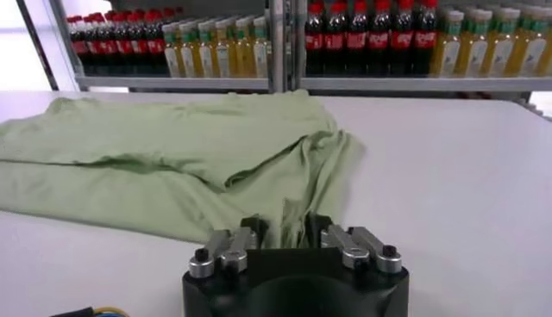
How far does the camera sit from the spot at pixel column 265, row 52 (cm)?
102.7 cm

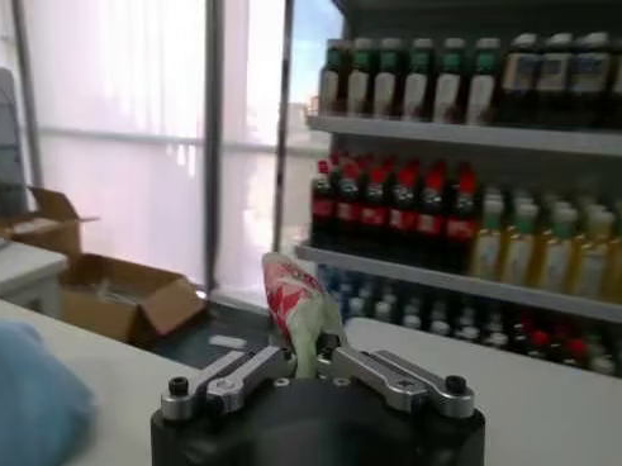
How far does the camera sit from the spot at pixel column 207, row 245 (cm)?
208.7 cm

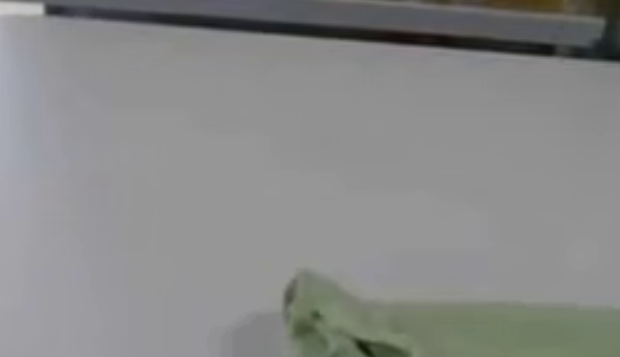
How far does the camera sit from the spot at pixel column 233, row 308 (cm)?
30.9 cm

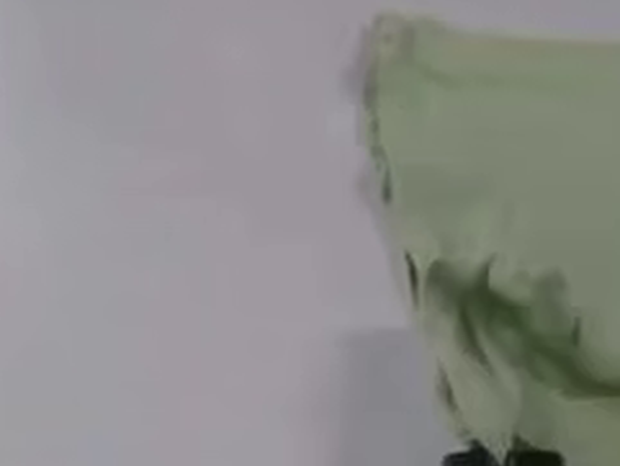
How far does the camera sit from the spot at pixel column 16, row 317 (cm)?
29.7 cm

